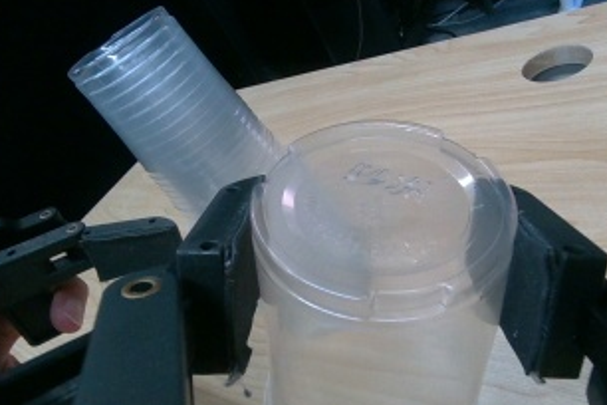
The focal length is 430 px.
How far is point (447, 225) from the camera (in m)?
0.08
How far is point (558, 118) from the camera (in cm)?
29.4
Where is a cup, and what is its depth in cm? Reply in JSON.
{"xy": [383, 211], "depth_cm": 8.5}
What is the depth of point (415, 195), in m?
0.09
